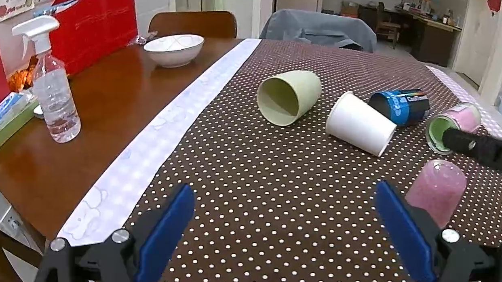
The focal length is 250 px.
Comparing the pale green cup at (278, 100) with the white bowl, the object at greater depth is the white bowl.
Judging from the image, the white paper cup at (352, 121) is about 9.1 centimeters long.
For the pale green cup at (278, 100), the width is 11.0 centimeters.
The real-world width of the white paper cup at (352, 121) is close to 5.9 centimeters.
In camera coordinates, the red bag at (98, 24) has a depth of 60.1 centimeters.
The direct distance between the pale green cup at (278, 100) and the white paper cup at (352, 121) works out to 13.4 centimeters.
